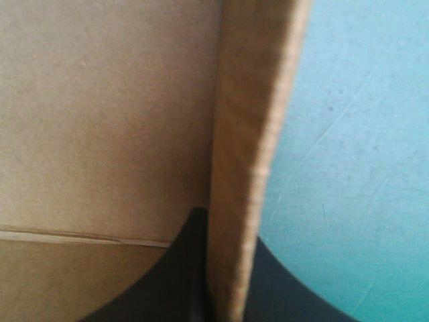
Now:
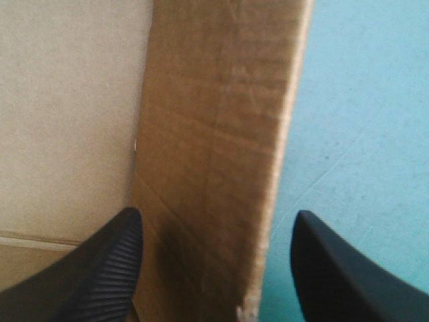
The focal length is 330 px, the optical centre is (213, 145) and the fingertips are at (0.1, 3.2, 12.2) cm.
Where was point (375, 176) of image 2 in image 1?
[387, 122]
